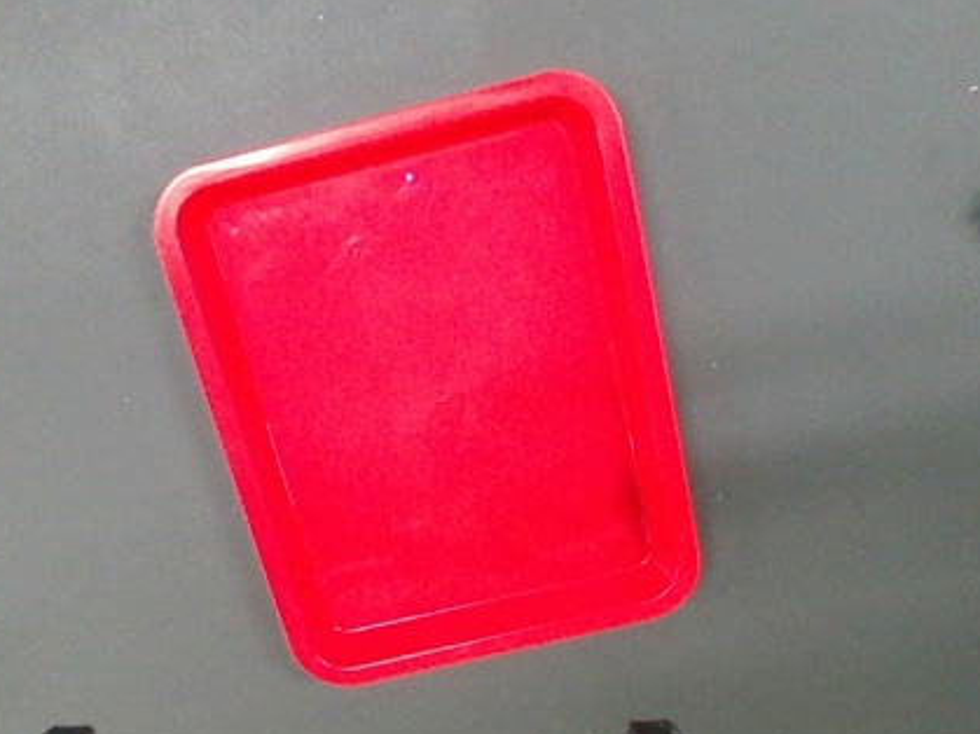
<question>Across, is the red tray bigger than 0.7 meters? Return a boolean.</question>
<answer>false</answer>
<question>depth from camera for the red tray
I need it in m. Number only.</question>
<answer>0.542</answer>
